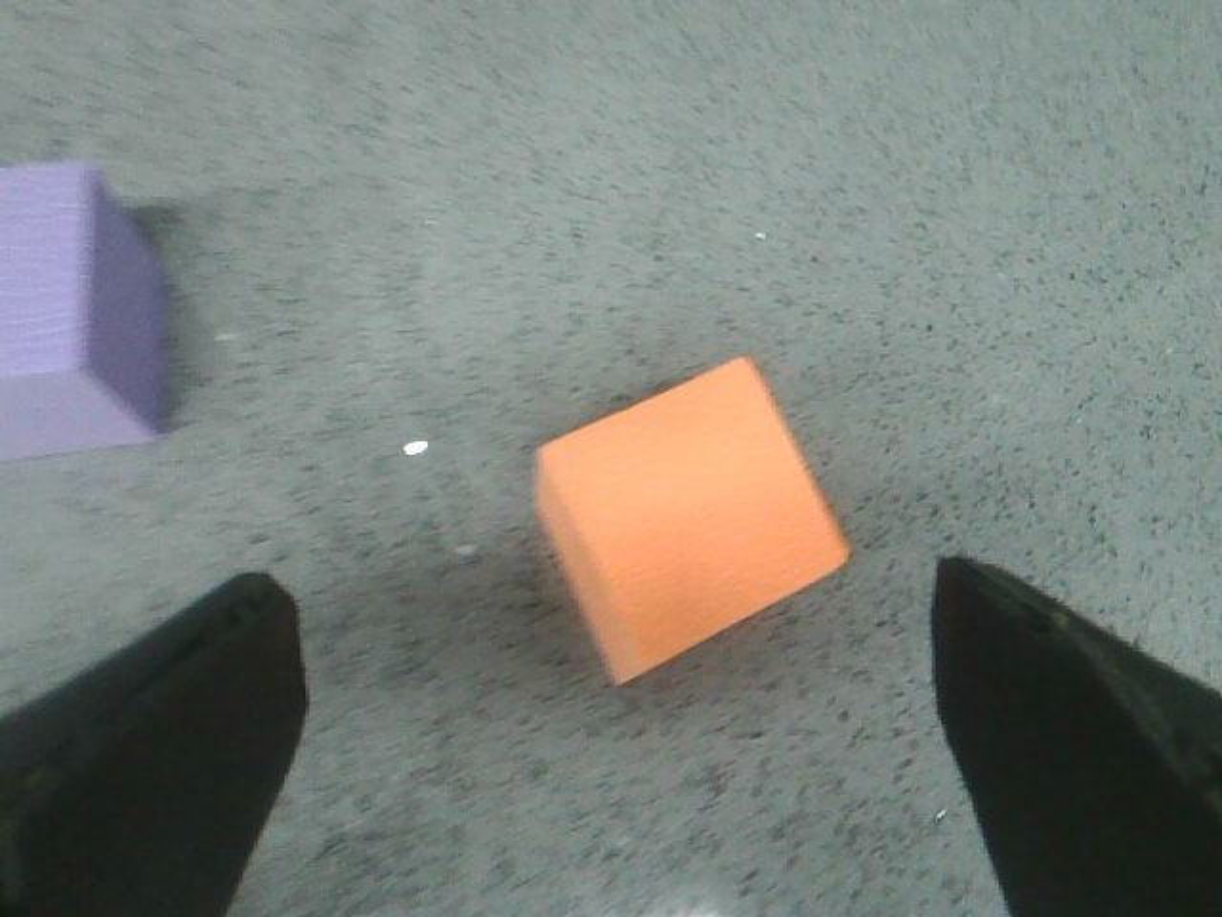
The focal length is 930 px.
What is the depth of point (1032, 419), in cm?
31.3
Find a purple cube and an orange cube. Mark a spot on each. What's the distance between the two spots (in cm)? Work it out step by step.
Purple cube: pixel (67, 308), depth ≈ 23.1 cm
Orange cube: pixel (688, 512), depth ≈ 22.9 cm
Difference across the image ≈ 16.0 cm
Depth difference = 23.1 − 22.9 = 0.2 cm
Straight-line distance = √(difference across the image² + depth difference²) = √(16.0² + 0.2²) = 16.0 cm
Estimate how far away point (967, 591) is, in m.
0.100
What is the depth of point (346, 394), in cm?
29.4
